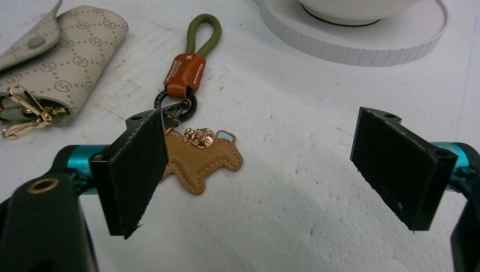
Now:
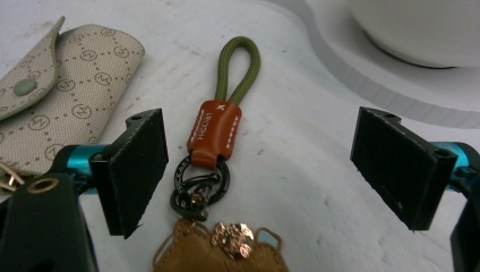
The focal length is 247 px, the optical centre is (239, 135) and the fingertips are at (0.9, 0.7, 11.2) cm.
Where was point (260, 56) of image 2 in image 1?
[222, 27]
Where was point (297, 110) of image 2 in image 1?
[250, 61]
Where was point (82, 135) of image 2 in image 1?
[81, 77]
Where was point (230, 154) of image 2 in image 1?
[197, 88]
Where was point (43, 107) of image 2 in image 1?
[50, 57]
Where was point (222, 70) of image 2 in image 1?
[190, 36]
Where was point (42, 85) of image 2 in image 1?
[49, 40]
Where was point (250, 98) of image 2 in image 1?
[213, 55]
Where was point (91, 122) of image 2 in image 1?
[88, 70]
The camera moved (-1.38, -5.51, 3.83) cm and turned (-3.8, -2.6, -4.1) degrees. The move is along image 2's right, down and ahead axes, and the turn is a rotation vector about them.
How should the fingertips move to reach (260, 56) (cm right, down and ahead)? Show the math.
Match in image 1: (222, 27)
Lens distortion: small
With the camera's turn undone = (222, 27) rotated by (3.8, 2.6, 4.1) degrees = (241, 6)
Disparity in y = 6 − 56 = -50 px
Pixels from centre = 6 − 135 = -129 px
Depth = (focal length × move down − pixels from centre × move ahead) / disparity = (247 × (-5.51) − (-129) × 3.83) / (-50) = (-1360.97 − (-494.07)) / (-50) = -866.9 / (-50) = 17.3 cm
Right of the camera = (x − centre x) × depth / focal length = (260 − 239) × 17.3 / 247 = 1.5 cm
Down from the camera = (y − centre y) × depth / focal length = (56 − 135) × 17.3 / 247 = -5.5 cm
Offset = (right, down, depth) − fingertips = (1.5, -5.5, 17.3) − (0.9, 0.7, 11.2) = (0.6, -6.2, 6.1) cm
If I closed now, would that point be between the fingertips? no
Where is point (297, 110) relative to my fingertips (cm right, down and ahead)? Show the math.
Match in image 1: (250, 61)
Lens distortion: small
With the camera's turn undone = (250, 61) rotated by (3.8, 2.6, 4.1) degrees = (268, 44)
Disparity in y = 44 − 110 = -66 px
Pixels from centre = 44 − 135 = -91 px
Depth = (focal length × move down − pixels from centre × move ahead) / disparity = (247 × (-5.51) − (-91) × 3.83) / (-66) = (-1360.97 − (-348.53)) / (-66) = -1012.44 / (-66) = 15.3 cm
Right of the camera = (x − centre x) × depth / focal length = (297 − 239) × 15.3 / 247 = 3.6 cm
Down from the camera = (y − centre y) × depth / focal length = (110 − 135) × 15.3 / 247 = -1.5 cm
Offset = (right, down, depth) − fingertips = (3.6, -1.5, 15.3) − (0.9, 0.7, 11.2) = (2.7, -2.2, 4.1) cm
If I closed now, would that point be between the fingertips? no
